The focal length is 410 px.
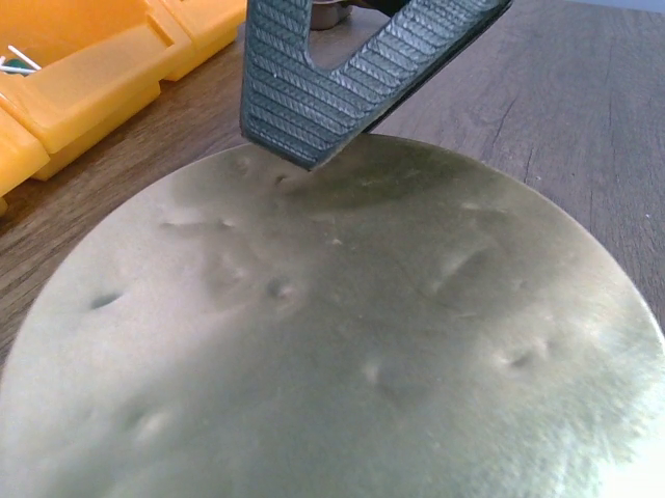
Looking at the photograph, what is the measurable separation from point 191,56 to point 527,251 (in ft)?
0.788

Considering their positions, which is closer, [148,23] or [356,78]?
[356,78]

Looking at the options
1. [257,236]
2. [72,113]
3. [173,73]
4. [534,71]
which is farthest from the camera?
[534,71]

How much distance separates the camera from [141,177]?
19.2cm

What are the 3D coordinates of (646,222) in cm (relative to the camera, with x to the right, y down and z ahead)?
(13.7, -1.3, 17.8)

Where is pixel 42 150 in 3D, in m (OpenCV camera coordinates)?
(-0.111, -0.038, 0.152)

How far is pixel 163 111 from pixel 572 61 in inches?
12.32

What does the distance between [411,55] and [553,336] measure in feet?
0.152

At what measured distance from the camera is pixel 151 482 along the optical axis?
38 mm

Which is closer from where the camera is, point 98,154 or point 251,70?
point 251,70

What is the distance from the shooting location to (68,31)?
0.778 feet

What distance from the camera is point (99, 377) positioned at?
4.5 centimetres

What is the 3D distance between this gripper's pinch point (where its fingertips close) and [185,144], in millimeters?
172

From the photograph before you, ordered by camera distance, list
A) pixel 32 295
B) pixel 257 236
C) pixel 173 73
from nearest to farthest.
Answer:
pixel 257 236
pixel 32 295
pixel 173 73

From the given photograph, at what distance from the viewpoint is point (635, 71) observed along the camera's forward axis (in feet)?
1.034

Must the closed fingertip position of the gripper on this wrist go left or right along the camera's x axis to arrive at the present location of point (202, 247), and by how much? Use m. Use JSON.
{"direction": "left", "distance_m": 0.021}

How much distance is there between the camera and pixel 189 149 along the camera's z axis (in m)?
0.211

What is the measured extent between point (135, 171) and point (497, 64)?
0.274m

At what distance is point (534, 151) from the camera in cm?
22.0

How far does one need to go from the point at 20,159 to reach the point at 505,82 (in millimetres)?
290

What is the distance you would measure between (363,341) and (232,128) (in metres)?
0.207

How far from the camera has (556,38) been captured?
37.0 cm

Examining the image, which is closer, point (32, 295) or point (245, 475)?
point (245, 475)

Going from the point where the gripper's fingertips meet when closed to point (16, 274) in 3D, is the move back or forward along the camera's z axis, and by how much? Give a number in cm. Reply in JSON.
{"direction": "forward", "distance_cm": 5.1}

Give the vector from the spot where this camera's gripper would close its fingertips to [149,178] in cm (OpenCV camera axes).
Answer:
(-8.9, -6.9, 9.6)

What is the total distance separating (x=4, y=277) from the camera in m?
0.145

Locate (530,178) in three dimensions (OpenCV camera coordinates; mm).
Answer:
(96, -36, 200)
